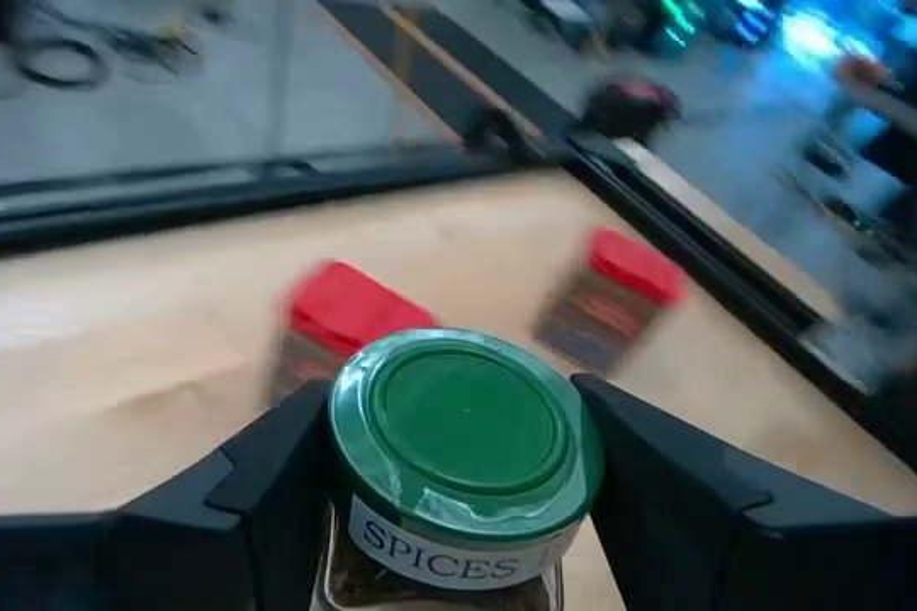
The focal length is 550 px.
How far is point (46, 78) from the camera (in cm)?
185.0
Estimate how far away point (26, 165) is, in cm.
154.7
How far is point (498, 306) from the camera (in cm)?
41.2
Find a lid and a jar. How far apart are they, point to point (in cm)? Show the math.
Lid: pixel (462, 426), depth ≈ 8.5 cm
Jar: pixel (469, 465), depth ≈ 7.9 cm
Gap across the image ≈ 0.4 cm
Depth gap = 8.5 - 7.9 = 0.6 cm
Total distance = sqrt(gap across the image^2 + depth gap^2) = sqrt(0.4^2 + 0.6^2) = 0.7 cm
